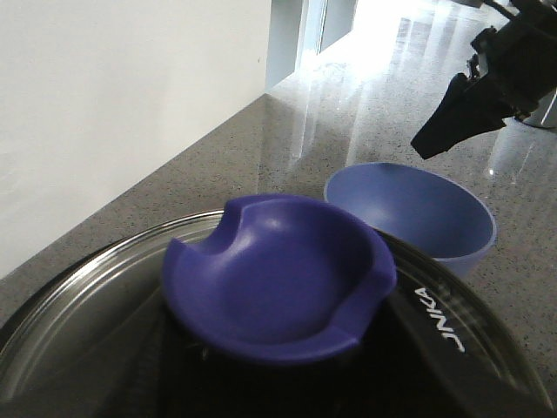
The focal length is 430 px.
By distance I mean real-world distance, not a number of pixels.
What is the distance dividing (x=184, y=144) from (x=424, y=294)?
43.3cm

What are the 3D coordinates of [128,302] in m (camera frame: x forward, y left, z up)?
(0.171, 0.060, -0.044)

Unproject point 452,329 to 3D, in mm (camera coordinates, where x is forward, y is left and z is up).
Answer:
(157, -63, -50)

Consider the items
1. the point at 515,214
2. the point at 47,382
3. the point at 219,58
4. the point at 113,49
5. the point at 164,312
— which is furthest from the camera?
the point at 219,58

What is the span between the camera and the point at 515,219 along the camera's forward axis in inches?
19.59

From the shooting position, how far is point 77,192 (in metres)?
0.399

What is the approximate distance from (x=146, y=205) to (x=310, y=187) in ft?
0.614

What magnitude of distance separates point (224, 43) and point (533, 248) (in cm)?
43.8

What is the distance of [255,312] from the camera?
0.331ft

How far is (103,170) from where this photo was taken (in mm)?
422

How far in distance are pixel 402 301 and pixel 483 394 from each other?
28 mm

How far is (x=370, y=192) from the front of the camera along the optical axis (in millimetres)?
448

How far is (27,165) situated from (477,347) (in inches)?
13.17

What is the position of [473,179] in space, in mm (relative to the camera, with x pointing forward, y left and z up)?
(568, -256, 16)

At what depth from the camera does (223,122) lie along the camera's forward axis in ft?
2.076

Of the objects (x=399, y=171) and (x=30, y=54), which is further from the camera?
(x=399, y=171)

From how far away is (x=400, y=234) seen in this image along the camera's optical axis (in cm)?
43.4

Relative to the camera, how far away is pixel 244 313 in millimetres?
101

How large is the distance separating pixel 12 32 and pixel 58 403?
311 mm

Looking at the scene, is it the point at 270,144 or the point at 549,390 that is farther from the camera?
the point at 270,144

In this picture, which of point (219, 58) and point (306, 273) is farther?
point (219, 58)

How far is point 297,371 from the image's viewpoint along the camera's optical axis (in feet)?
0.330

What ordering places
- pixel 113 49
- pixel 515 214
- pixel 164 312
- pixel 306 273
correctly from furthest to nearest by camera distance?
1. pixel 515 214
2. pixel 113 49
3. pixel 306 273
4. pixel 164 312
